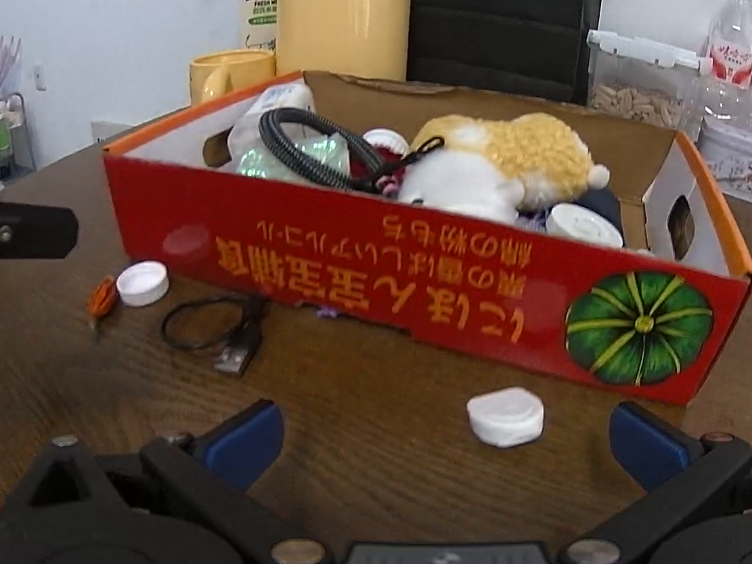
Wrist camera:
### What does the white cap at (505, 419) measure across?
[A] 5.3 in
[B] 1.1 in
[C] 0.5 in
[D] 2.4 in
[B] 1.1 in

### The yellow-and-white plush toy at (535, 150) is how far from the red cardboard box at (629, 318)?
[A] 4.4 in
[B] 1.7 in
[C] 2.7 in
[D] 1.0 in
[A] 4.4 in

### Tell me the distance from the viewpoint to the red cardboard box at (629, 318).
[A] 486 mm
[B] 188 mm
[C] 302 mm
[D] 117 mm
[B] 188 mm

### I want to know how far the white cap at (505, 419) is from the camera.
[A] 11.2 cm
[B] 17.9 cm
[B] 17.9 cm

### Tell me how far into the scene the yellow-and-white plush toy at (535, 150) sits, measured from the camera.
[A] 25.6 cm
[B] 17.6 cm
[A] 25.6 cm

